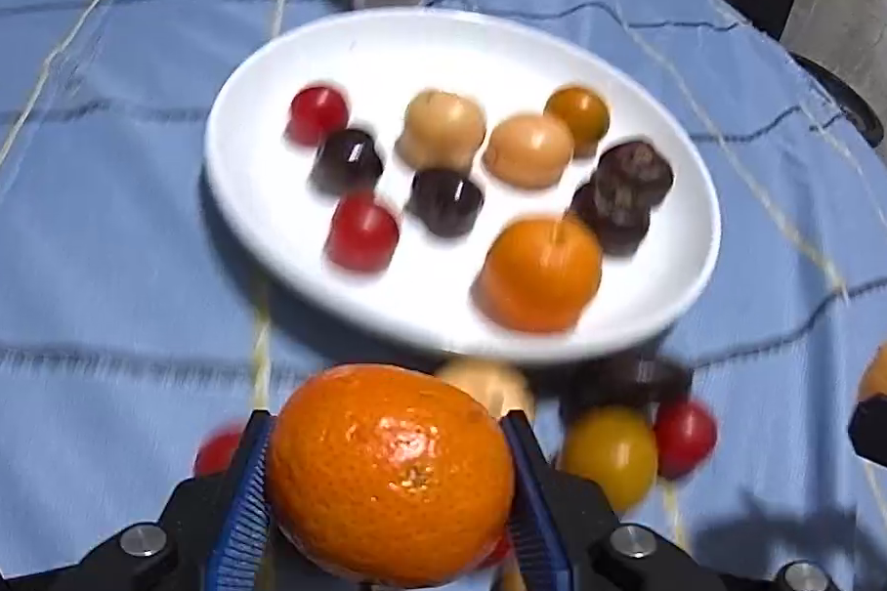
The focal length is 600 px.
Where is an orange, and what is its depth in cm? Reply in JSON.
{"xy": [386, 471], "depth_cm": 8.9}
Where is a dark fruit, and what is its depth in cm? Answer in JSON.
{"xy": [445, 202], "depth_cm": 26.0}
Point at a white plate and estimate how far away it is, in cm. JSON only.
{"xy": [381, 57], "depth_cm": 35.4}
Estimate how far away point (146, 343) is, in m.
0.229
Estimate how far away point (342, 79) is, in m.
0.341
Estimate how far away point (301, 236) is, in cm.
25.9
